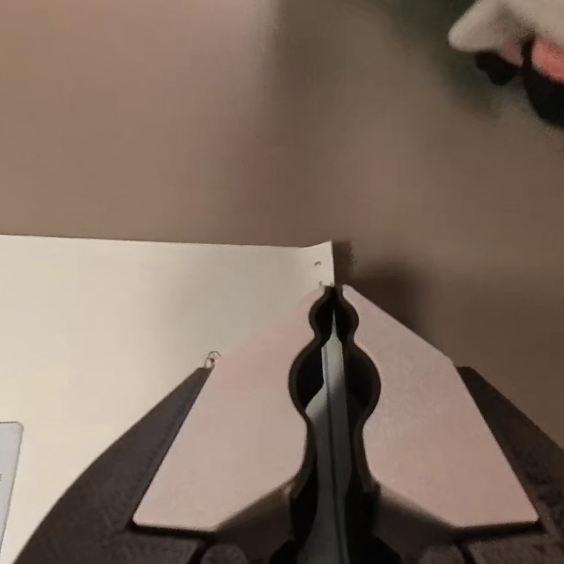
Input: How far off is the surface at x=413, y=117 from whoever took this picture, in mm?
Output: I'd say 202 millimeters.
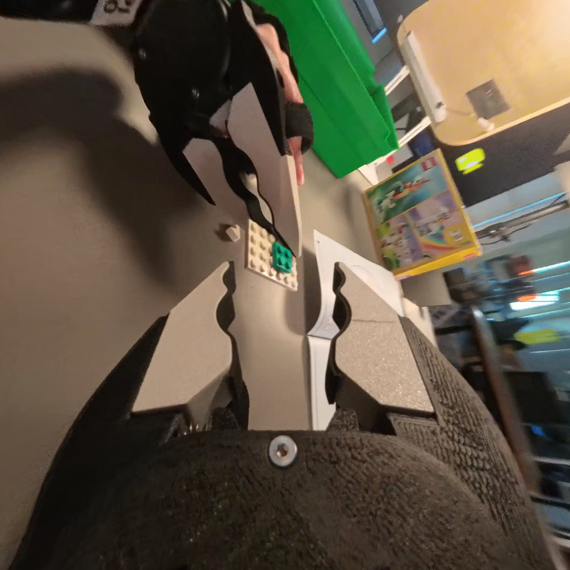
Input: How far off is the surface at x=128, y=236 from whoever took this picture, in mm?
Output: I'd say 145 millimeters.
